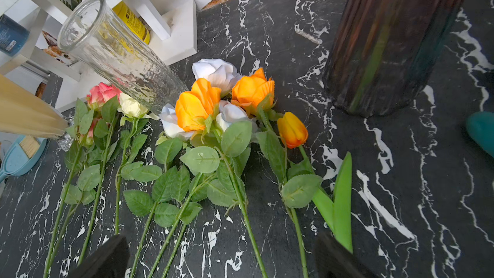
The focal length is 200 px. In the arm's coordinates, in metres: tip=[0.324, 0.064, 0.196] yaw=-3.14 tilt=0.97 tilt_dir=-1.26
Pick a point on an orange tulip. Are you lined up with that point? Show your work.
Orange tulip: pixel (292, 130)
Where the gripper would land if lowered vertically: (281, 237)
Error right in the picture ≈ 0.032 m
Error up in the picture ≈ 0.116 m
Picture right, in the arm's axes = (cos(yaw), sin(yaw)) = (cos(-3.14), sin(-3.14)) = (-1.000, -0.002)
Picture up, in the arm's axes = (-sin(yaw), cos(yaw)) = (0.002, -1.000)
Move = error right · picture right + error up · picture up = 0.032 · (-1.000, -0.002) + 0.116 · (0.002, -1.000) = (-0.032, -0.116) m
Target = tip + move = (0.324, 0.064) + (-0.032, -0.116) = (0.292, -0.052) m
Length of the move = √((-0.032)² + (-0.116)²) = 0.120 m
Lined up (within 0.02 m)? 0.120 ≥ 0.02, so no
